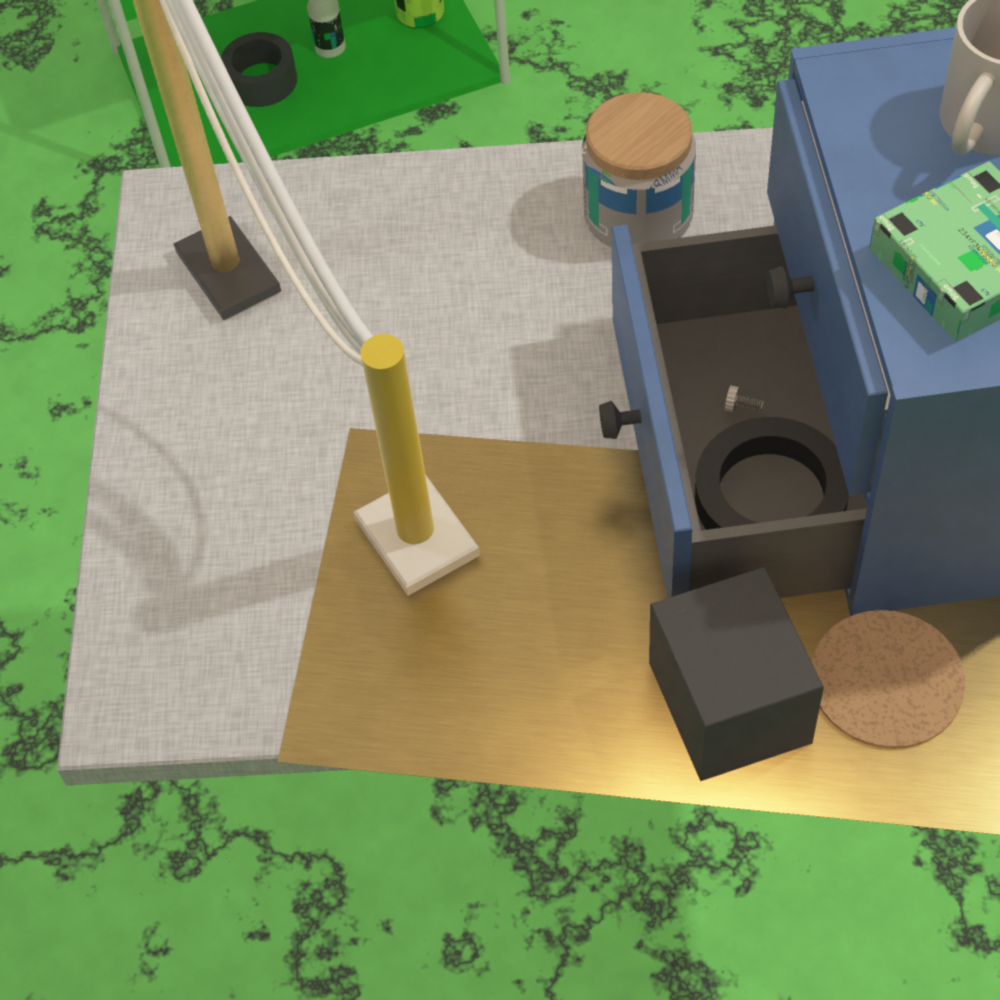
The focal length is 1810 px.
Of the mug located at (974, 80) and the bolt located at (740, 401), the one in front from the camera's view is the mug.
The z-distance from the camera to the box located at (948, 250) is 1.07 metres.
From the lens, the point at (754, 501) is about 1.31 metres away.
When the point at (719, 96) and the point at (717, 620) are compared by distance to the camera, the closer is the point at (717, 620).
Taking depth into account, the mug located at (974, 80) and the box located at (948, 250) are 0.12 metres apart.
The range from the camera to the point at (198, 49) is 1.16 metres.
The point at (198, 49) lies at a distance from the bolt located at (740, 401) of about 0.47 metres.
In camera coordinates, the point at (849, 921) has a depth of 2.00 metres.
